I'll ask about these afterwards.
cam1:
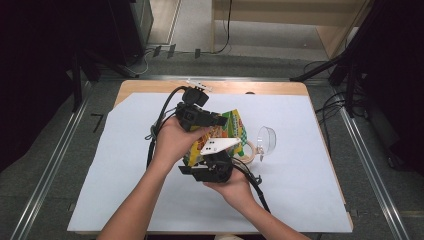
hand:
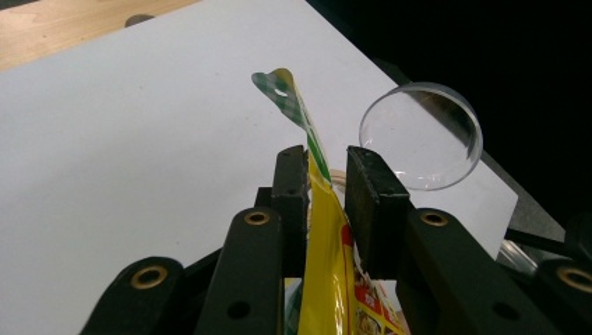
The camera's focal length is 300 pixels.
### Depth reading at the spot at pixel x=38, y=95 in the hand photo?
10.9 in.

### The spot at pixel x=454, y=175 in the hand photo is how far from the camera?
The spot at pixel x=454, y=175 in the hand photo sits about 8.1 in away.

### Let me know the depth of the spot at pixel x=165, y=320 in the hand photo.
2.1 in.

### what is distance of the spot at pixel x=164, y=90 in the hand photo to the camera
Roughly 12.7 in from the viewpoint.

